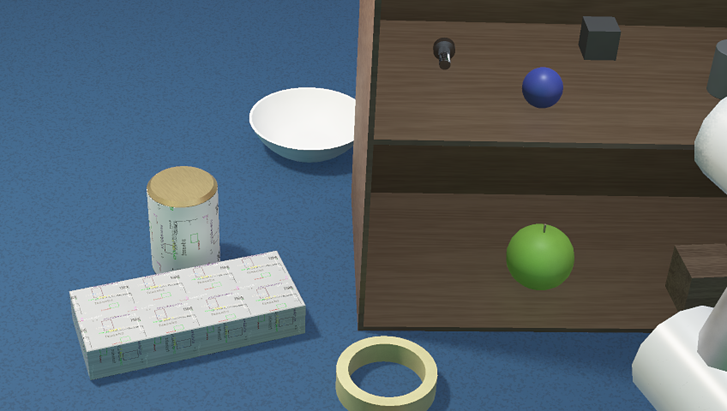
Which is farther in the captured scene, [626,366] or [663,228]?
[663,228]

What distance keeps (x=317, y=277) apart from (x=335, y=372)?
15.2 cm

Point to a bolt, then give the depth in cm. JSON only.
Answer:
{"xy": [444, 51], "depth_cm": 124.8}

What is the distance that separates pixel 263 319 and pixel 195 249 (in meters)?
0.120

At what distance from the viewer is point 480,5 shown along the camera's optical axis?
133.2 cm

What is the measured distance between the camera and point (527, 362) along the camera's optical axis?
124.5cm

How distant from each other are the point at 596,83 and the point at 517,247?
0.636 feet

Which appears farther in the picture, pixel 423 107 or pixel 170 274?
pixel 170 274

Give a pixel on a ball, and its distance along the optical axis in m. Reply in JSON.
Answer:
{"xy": [542, 87], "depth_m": 1.171}

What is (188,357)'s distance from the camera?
1.226m

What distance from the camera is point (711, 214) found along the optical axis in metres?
1.463

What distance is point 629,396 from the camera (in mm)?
1210

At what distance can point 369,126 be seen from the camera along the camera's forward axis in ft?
3.704

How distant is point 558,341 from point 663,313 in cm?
12.6

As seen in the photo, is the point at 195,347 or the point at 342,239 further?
the point at 342,239

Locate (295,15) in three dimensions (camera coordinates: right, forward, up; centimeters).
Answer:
(-10.3, 185.7, 28.8)

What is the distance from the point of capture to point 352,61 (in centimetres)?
174.8

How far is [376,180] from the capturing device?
146.1cm

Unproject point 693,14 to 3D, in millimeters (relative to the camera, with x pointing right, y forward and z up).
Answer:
(364, 1348, 210)
